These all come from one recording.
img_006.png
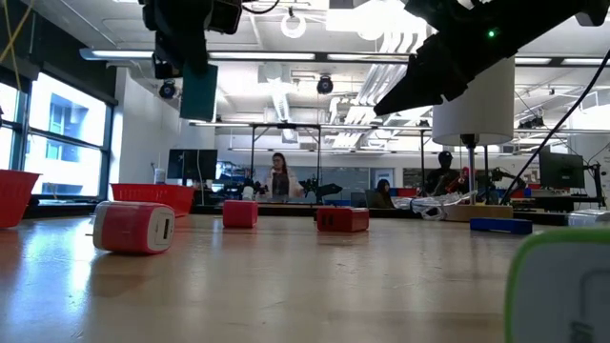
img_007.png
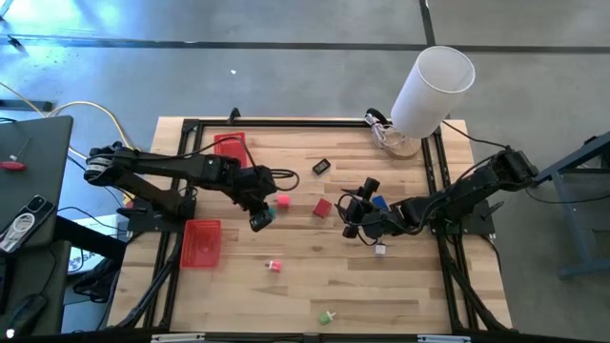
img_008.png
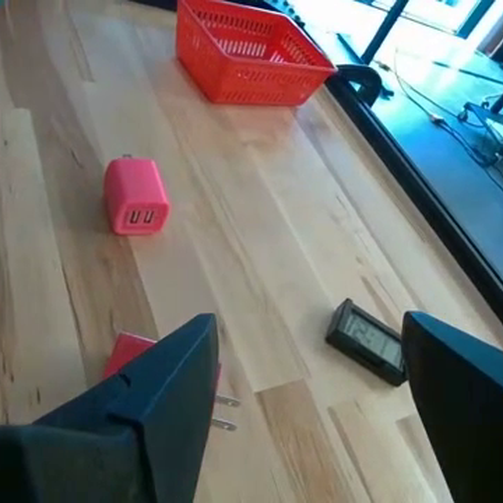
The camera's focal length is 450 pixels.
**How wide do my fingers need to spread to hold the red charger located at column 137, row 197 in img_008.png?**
I'd estimate 4.2 cm.

